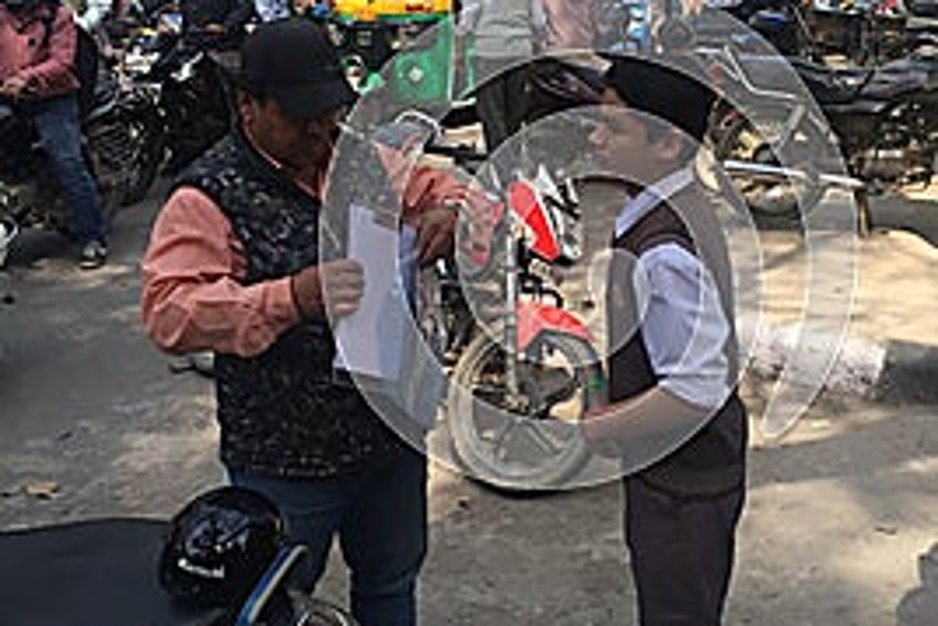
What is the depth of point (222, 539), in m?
2.523
